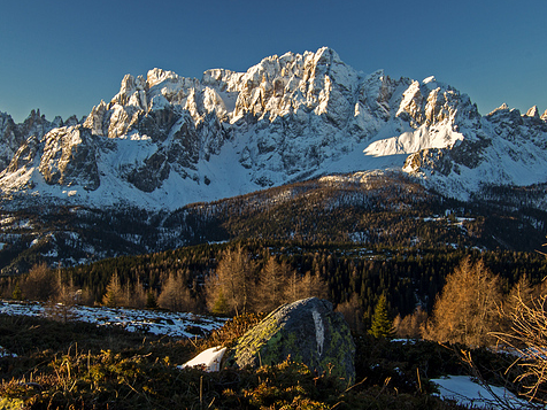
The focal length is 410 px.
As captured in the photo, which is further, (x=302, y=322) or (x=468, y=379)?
(x=468, y=379)

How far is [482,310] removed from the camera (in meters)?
36.6

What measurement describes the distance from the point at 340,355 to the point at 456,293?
36.9 metres

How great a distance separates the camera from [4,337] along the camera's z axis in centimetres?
1315

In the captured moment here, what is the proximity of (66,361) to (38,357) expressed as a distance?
433 centimetres

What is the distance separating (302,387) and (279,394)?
374 millimetres

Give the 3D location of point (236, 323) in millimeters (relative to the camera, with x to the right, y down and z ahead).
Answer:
(-1091, 3391, 11289)

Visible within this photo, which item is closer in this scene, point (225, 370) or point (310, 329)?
point (225, 370)

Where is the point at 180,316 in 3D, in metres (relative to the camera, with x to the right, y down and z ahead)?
(-7.58, 9.18, 32.22)

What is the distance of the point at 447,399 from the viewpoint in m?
8.34

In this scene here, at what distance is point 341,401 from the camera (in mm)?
5531

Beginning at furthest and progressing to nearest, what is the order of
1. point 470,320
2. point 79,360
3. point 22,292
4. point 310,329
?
point 22,292 → point 470,320 → point 310,329 → point 79,360

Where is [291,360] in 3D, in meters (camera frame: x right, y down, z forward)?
(0.32, 3.13, 8.01)

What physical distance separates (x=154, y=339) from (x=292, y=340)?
992 centimetres

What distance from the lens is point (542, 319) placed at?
7.37 meters

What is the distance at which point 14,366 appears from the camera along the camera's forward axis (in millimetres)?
8788

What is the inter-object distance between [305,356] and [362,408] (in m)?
2.83

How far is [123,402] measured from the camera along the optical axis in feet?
16.5

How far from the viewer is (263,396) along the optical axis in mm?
5459

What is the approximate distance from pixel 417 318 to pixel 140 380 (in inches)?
2758

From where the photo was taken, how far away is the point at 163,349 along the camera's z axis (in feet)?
38.3

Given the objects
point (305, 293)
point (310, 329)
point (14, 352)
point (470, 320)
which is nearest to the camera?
point (310, 329)

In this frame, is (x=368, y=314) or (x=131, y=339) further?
(x=368, y=314)
